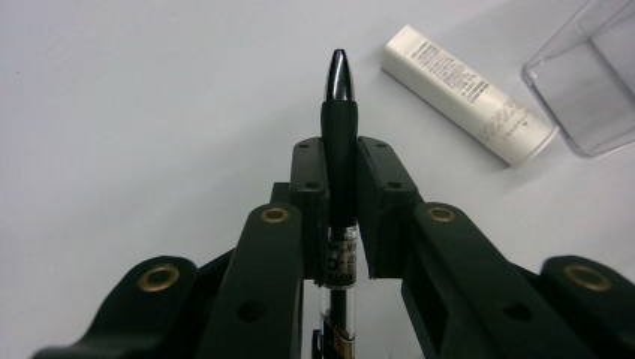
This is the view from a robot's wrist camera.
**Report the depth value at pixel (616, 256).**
That's 152 millimeters.

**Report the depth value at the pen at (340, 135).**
That's 114 millimeters.

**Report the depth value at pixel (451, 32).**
That's 185 millimeters.

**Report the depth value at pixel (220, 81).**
That's 186 millimeters.

